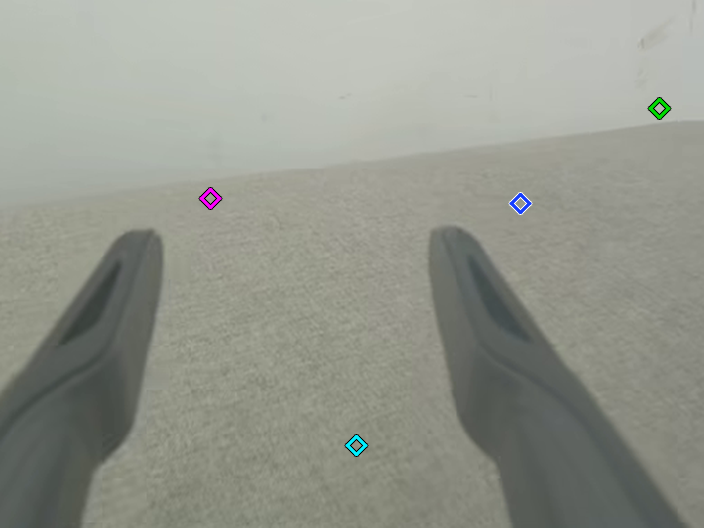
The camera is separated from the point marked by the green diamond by 0.784 metres.
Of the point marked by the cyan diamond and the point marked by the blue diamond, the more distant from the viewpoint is the point marked by the blue diamond.
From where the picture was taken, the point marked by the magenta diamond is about 0.344 metres away.
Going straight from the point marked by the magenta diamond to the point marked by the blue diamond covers 0.168 metres.
